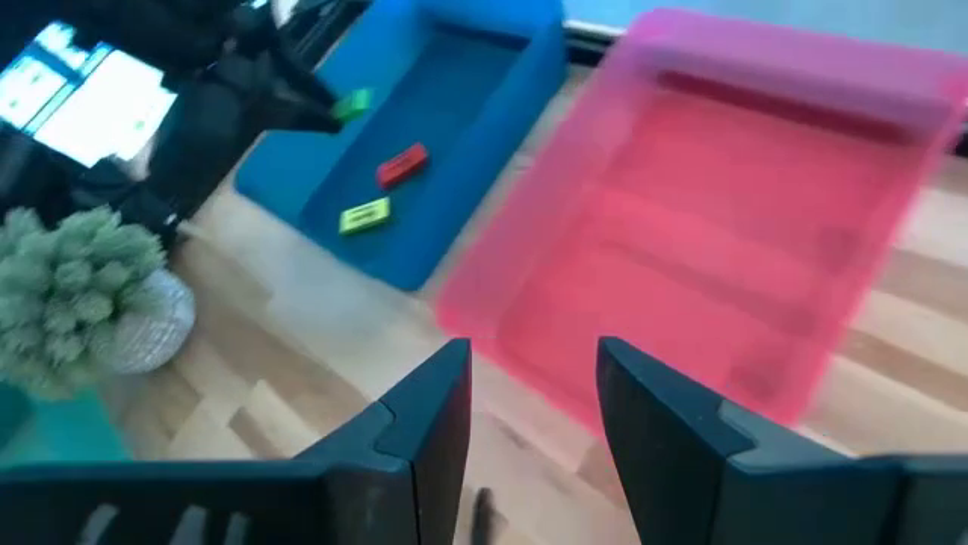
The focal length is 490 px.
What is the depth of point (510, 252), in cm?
32.7
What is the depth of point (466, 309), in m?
0.315
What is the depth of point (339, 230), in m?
0.434
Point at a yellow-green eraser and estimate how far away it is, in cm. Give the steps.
Location: (365, 215)
Endpoints: (339, 225), (390, 208)
Apparent size = √((390 − 339)² + (225 − 208)²) = 54 px
Real size ≈ 4.9 cm
Distance = focal length × real size / apparent size = 490 × 4.9 / 54 = 44.5 cm
